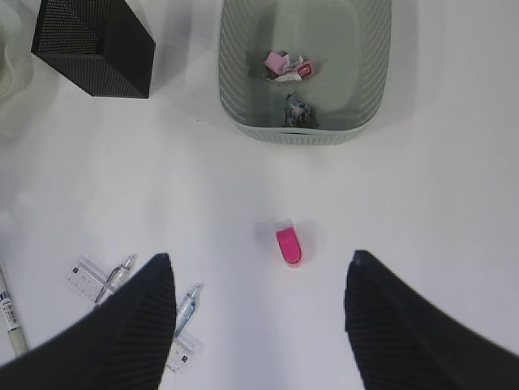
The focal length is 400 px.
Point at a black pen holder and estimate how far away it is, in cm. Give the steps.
Position in the image: (93, 45)
Edges: (32, 44), (154, 50)
Size in pixels = sqrt((154 - 32)^2 + (50 - 44)^2) = 122 px
Real size: about 13.1 cm
Depth = focal length * real size / size in pixels = 400 * 13.1 / 122 = 43.0 cm
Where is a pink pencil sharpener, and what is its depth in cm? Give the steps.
Position in the image: (289, 246)
Edges: (284, 228), (295, 265)
Size in pixels = sqrt((295 - 284)^2 + (265 - 228)^2) = 39 px
Real size: about 3.9 cm
Depth = focal length * real size / size in pixels = 400 * 3.9 / 39 = 40.0 cm
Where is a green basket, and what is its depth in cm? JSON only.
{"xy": [236, 97], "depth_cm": 42.7}
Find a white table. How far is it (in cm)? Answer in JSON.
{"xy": [454, 204], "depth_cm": 40.9}
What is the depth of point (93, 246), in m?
0.445
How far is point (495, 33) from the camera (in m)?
0.438
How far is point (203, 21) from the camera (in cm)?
48.2
